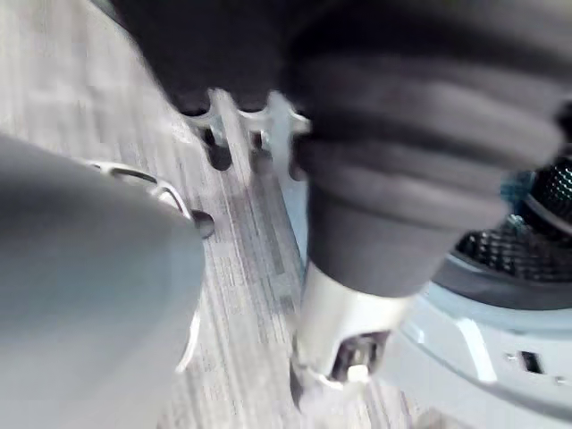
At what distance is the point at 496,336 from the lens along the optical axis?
0.230 meters

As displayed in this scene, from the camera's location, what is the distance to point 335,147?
0.060 meters

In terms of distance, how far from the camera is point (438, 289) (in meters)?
0.278

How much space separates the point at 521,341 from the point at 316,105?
0.868ft

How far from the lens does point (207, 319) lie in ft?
1.748

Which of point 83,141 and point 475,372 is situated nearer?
point 475,372

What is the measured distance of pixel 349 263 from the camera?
0.230ft

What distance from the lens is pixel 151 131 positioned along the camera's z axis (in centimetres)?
56.5

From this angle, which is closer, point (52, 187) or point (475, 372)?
point (52, 187)

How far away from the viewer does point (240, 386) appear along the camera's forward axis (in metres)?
0.529

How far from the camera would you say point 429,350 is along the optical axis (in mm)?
301

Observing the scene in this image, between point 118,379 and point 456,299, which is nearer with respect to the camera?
point 118,379

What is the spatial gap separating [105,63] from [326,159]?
0.724m

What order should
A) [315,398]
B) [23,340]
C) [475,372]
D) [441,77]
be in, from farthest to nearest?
[475,372] > [315,398] > [23,340] > [441,77]

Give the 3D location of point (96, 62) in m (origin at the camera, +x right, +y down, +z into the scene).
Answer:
(-0.410, -0.337, 0.563)

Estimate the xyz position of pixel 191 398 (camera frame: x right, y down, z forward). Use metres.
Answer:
(-0.188, 0.326, 0.505)

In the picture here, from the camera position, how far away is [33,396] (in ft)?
0.244

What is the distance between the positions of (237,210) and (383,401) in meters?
0.538

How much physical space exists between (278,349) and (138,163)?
0.476 meters

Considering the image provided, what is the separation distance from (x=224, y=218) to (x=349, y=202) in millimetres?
538

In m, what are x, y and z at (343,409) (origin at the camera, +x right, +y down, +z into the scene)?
(0.110, 0.399, 0.577)

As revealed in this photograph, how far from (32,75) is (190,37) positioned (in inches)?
27.90

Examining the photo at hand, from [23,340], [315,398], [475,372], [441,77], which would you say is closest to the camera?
[441,77]
